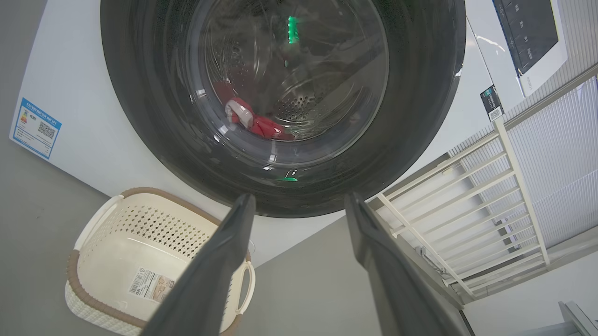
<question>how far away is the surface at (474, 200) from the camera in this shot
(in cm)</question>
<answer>164.3</answer>
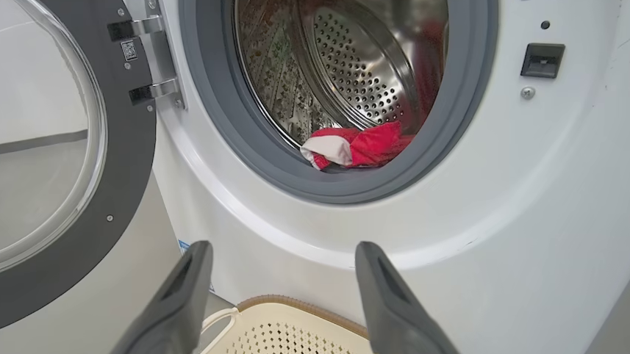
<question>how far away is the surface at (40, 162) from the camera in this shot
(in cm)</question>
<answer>38.8</answer>
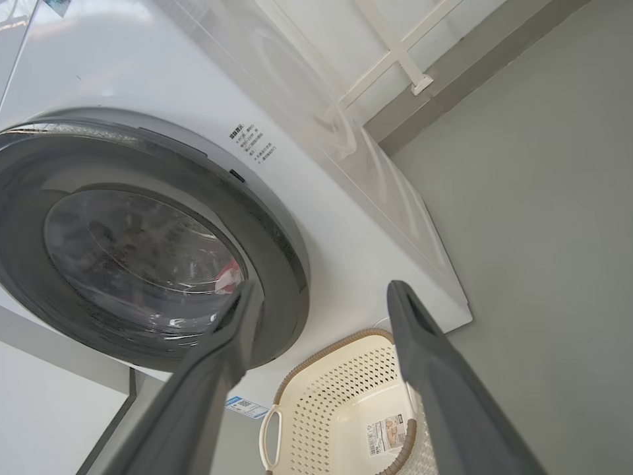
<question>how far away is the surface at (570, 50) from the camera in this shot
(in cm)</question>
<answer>87.8</answer>
